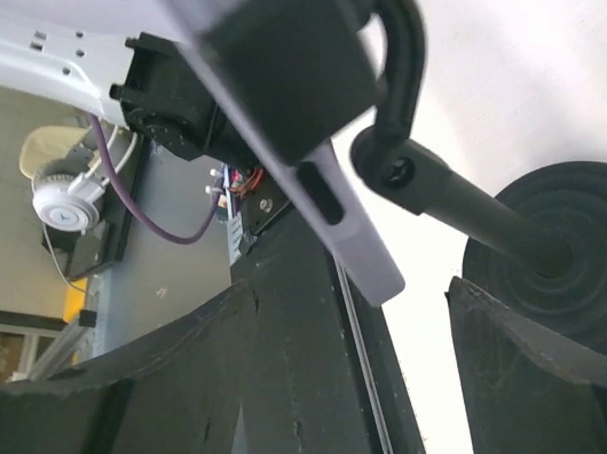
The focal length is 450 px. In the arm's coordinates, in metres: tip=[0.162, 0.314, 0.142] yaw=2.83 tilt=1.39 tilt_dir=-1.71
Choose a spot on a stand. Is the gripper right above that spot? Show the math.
Stand: at (583, 247)
Going straight down, the gripper lands at: (521, 344)
Offset right in the picture ≈ 0.044 m
Offset up in the picture ≈ 0.039 m
Picture right, in the arm's axes = (cos(yaw), sin(yaw)) = (cos(2.83), sin(2.83)) = (-0.952, 0.307)
Picture up, in the arm's axes = (-sin(yaw), cos(yaw)) = (-0.307, -0.952)
Move = offset right × picture right + offset up × picture up = 0.044 × (-0.952, 0.307) + 0.039 × (-0.307, -0.952) = (-0.054, -0.024) m
New position = tip + move = (0.162, 0.314) + (-0.054, -0.024) = (0.108, 0.290) m
Distance to move = √((-0.054)² + (-0.024)²) = 0.059 m
Lined up (within 0.02 m)? 0.059 ≥ 0.02, so no
